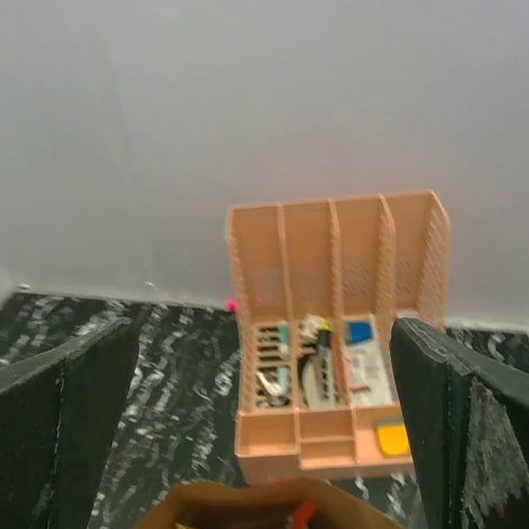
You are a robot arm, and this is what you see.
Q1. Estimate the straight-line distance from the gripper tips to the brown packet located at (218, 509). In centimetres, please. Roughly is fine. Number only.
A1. 35

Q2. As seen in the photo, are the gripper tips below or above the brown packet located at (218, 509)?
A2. above

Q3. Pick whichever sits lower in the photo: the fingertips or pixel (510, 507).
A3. pixel (510, 507)

